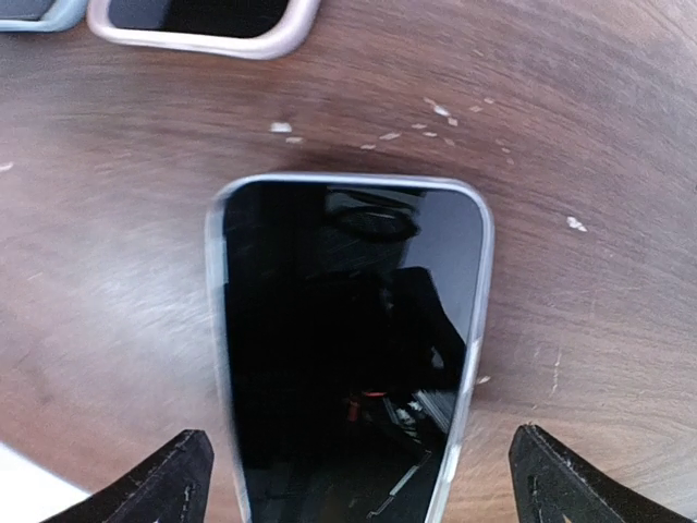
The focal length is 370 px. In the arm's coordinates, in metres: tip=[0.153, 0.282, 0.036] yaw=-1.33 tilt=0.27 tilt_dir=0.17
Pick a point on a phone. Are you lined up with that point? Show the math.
Phone: pixel (350, 278)
Spot straight below the gripper: (359, 432)
Offset right in the picture ≈ -0.001 m
Offset up in the picture ≈ 0.049 m
Picture right, in the arm's axes = (cos(yaw), sin(yaw)) = (cos(-1.33), sin(-1.33)) = (0.238, -0.971)
Picture up, in the arm's axes = (-sin(yaw), cos(yaw)) = (0.971, 0.238)
Move = offset right × picture right + offset up × picture up = -0.001 × (0.238, -0.971) + 0.049 × (0.971, 0.238) = (0.047, 0.013) m
Target = tip + move = (0.153, 0.282) + (0.047, 0.013) = (0.200, 0.295) m
Distance to move = √(0.047² + 0.013²) = 0.049 m
Lined up (within 0.02 m)? 0.049 ≥ 0.02, so no
